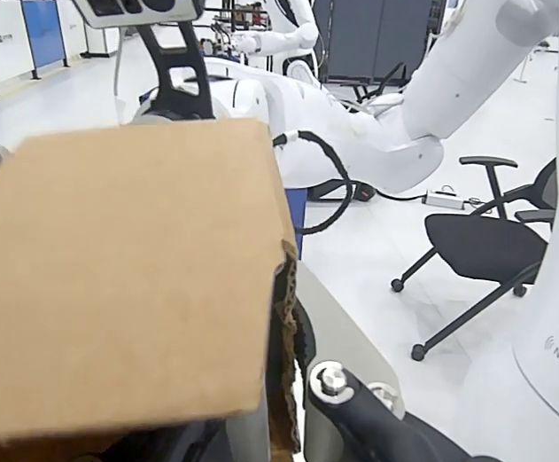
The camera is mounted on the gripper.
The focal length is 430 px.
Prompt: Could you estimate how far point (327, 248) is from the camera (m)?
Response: 2.239 m

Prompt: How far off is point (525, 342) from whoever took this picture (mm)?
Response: 337 mm

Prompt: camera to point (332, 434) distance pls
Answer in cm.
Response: 8.1 cm

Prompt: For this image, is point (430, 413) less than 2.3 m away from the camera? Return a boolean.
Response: true

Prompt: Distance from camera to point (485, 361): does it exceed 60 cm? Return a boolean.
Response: false

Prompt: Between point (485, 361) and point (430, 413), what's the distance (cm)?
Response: 108.5 cm

